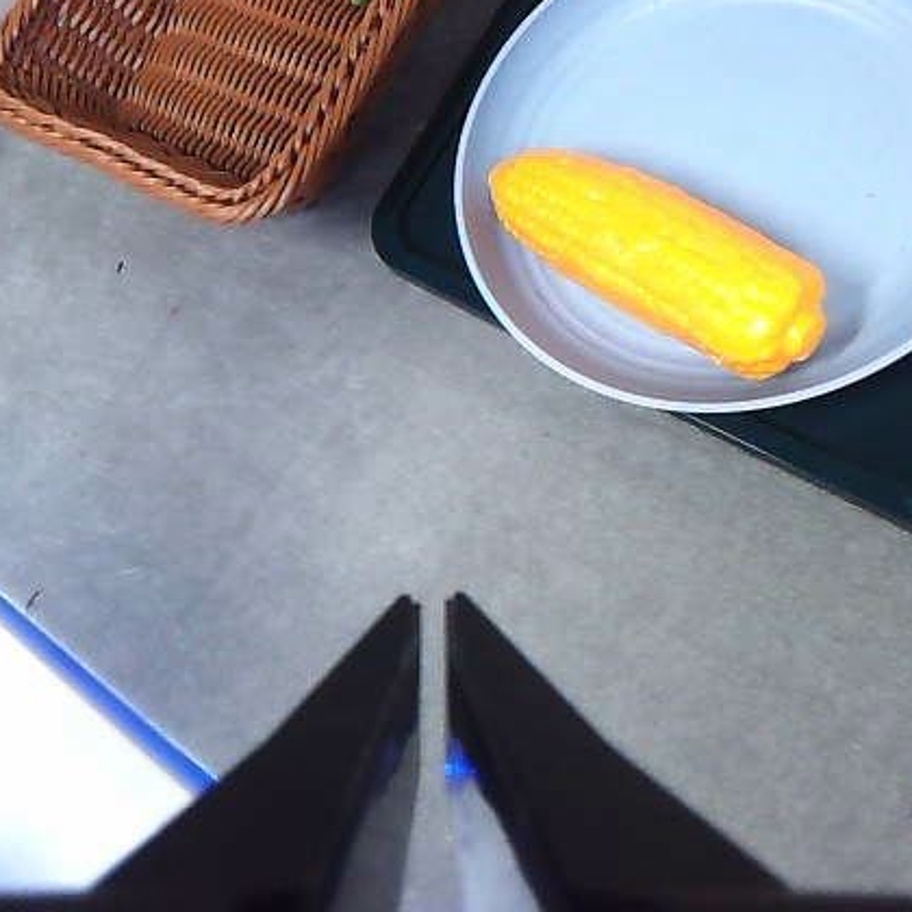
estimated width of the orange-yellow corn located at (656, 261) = 4.4 cm
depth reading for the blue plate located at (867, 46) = 36.6 cm
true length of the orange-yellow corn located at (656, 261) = 13.2 cm
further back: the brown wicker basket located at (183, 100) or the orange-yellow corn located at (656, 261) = The brown wicker basket
